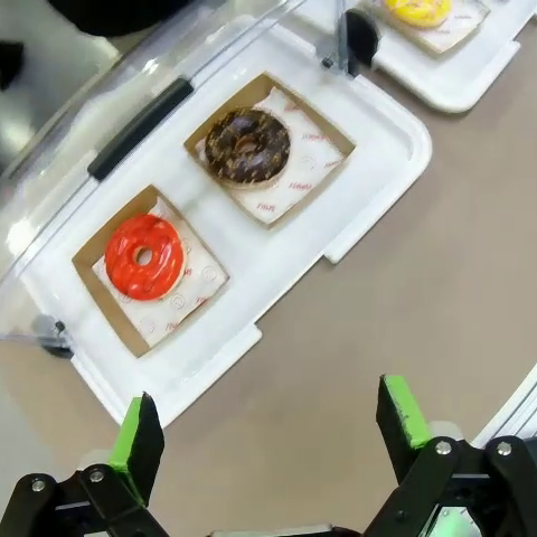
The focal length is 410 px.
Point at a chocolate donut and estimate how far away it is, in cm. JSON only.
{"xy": [247, 144], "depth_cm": 41.4}
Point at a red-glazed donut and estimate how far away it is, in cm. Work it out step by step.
Location: (143, 234)
Endpoints: (144, 215), (144, 300)
Span in the image = 300 - 215 = 85 px
Physical span ≈ 9.0 cm
Distance from the camera = focal length · physical span / span in the image = 410 · 9.0 / 85 = 43.4 cm
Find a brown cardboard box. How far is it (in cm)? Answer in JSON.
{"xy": [257, 90], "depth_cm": 43.0}
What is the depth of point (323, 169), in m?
0.415
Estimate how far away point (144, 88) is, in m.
0.284
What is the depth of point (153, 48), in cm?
30.8
